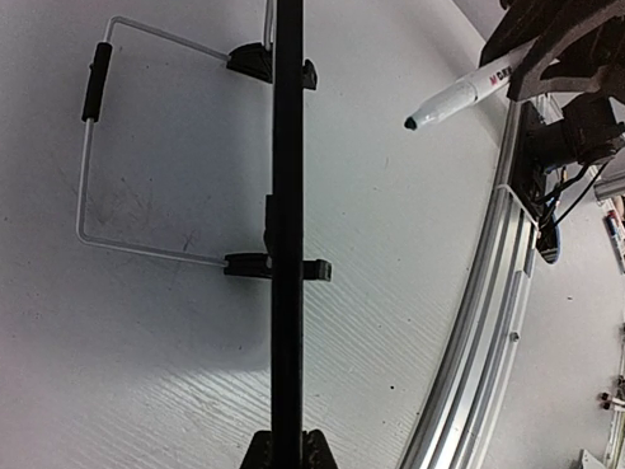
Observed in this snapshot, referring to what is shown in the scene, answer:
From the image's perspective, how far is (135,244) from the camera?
0.245 meters

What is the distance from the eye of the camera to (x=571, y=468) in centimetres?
50.1

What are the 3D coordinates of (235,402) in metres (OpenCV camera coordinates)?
(-0.048, 0.108, 0.261)

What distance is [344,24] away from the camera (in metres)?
0.407

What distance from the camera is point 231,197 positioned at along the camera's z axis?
291 millimetres

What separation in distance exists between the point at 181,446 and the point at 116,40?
274 mm

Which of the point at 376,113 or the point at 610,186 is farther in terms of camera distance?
the point at 610,186

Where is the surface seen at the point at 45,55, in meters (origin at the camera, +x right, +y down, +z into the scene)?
(-0.174, -0.117, 0.229)

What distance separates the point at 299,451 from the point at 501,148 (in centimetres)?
55.8

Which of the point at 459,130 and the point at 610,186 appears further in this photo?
the point at 610,186

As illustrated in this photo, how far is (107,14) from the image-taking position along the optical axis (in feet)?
0.852

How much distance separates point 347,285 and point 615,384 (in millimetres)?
691

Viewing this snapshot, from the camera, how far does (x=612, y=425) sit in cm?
63.1

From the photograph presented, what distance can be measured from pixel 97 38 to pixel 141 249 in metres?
0.152

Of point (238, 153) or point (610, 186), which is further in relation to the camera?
point (610, 186)

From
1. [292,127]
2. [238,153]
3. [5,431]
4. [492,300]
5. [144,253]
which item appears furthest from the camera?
[492,300]

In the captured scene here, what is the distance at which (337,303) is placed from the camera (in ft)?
1.063

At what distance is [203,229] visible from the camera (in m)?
0.274

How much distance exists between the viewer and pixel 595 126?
45.6 centimetres

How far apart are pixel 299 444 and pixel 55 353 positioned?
0.627 feet

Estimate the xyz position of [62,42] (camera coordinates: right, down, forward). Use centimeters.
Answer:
(-16.7, -12.9, 23.7)

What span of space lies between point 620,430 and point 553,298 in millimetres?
434

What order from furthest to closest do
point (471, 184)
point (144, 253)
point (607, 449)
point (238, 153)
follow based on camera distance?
point (607, 449) → point (471, 184) → point (238, 153) → point (144, 253)
